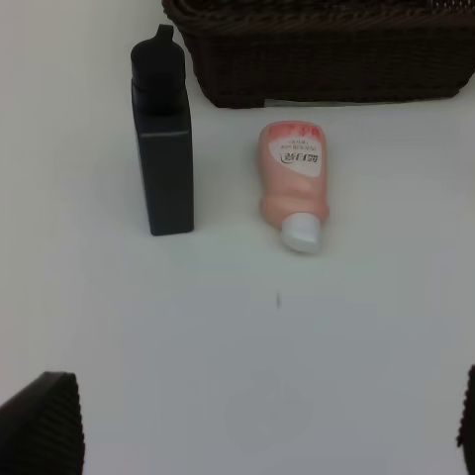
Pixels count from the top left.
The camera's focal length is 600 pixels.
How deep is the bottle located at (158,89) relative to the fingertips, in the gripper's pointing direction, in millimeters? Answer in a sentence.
Along the tool axis, the bottle located at (158,89) sits beyond the tool tip by 265 mm.
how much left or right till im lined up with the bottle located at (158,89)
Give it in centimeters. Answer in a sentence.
The arm's lateral step to align the jaws with the bottle located at (158,89) is 6.0 cm to the left.
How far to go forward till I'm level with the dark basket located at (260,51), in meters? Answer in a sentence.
Measured along the approach axis, the fingertips are short of the dark basket located at (260,51) by 0.392 m.
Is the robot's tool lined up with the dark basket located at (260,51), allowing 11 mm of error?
No
